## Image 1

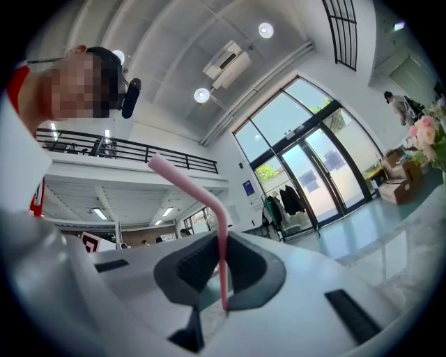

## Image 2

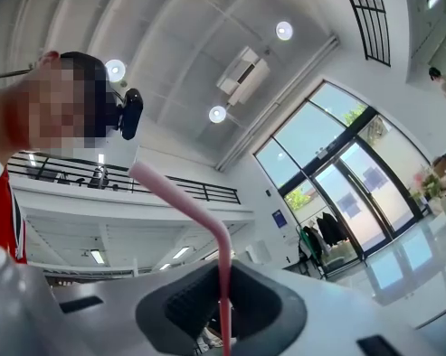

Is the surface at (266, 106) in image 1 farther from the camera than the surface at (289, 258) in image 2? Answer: Yes
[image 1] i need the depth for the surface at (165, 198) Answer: 3.07m
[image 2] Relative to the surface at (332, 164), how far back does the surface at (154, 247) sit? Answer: 0.91m
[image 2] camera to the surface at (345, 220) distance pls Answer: 2.34m
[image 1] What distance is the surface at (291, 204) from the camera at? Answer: 2.18m
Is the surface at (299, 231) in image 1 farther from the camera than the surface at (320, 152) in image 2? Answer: No
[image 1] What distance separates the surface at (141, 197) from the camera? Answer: 2.83m
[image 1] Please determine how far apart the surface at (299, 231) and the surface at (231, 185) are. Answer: 2.57m
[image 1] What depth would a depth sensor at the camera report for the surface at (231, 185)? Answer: 3.70m
